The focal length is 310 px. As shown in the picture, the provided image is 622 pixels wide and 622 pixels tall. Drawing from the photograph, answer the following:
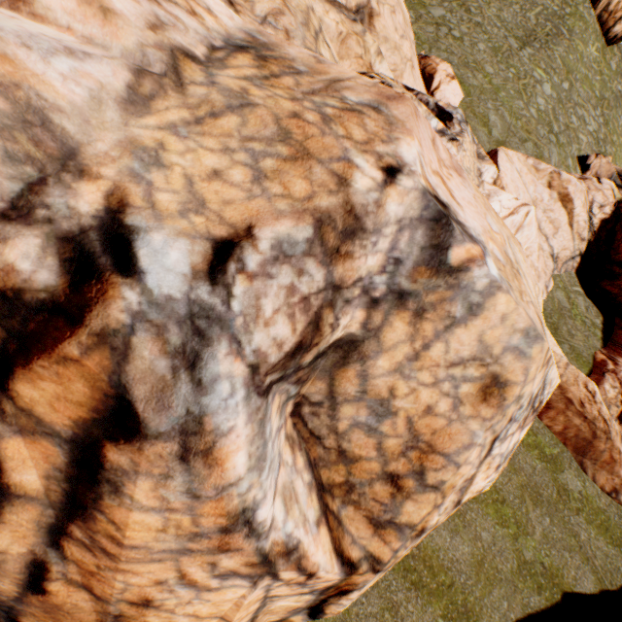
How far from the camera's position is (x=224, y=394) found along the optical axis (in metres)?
2.64

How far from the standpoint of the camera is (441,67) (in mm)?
16188

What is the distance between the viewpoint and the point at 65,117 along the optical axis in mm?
2578

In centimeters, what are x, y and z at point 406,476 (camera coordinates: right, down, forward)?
(128, 222, 417)

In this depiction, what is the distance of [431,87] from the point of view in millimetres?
15656

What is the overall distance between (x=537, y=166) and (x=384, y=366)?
60.1ft

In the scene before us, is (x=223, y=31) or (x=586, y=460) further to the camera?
(x=586, y=460)

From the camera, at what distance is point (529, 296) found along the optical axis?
4.55 meters

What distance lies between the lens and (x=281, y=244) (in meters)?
2.80

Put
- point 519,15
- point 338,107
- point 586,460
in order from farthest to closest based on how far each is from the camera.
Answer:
1. point 519,15
2. point 586,460
3. point 338,107

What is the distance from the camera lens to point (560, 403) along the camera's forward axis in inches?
451

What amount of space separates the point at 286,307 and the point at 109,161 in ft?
6.47

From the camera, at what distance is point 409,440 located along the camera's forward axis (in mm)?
4086

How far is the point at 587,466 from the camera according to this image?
438 inches

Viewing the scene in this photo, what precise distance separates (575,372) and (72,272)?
15513mm

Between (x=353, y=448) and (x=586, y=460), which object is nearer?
(x=353, y=448)

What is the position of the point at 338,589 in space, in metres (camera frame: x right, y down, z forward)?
(0.41, 4.13, 4.62)

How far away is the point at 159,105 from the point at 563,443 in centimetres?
1531

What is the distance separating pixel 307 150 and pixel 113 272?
6.84ft

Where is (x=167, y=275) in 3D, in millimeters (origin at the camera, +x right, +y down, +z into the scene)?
(-1137, -281, 2467)

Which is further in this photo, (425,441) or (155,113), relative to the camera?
(425,441)

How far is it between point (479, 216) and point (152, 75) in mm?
4492

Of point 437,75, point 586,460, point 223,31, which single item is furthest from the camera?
point 437,75
